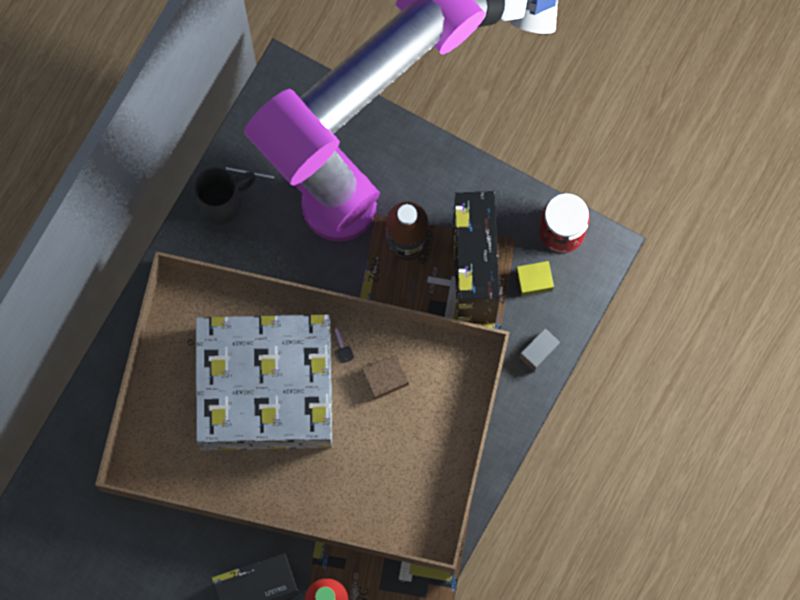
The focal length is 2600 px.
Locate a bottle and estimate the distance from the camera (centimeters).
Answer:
[407,230], 422.7 centimeters

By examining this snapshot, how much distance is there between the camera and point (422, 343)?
4343 millimetres

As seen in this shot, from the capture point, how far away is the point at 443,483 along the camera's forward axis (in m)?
4.294

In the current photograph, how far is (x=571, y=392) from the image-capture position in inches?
199.95

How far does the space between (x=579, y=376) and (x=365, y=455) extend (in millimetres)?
888

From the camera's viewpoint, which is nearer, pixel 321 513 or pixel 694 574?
pixel 321 513

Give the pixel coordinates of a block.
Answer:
(539, 350)

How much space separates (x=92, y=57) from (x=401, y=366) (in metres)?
1.261

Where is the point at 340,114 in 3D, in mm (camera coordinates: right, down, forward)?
(-87, -273, 3817)

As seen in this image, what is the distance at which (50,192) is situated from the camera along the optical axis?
5.166 metres

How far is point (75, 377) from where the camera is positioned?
4336 millimetres

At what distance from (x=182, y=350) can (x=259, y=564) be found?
1.301ft

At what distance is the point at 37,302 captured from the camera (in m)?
4.103

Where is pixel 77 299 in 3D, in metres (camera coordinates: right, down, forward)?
(-0.540, -0.001, 4.352)

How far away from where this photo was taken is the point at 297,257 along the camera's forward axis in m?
4.378

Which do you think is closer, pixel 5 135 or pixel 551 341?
pixel 551 341

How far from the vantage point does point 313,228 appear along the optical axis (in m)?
4.361

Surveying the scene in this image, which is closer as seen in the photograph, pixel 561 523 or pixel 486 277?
pixel 486 277

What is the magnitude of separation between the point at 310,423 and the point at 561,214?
1.756 feet
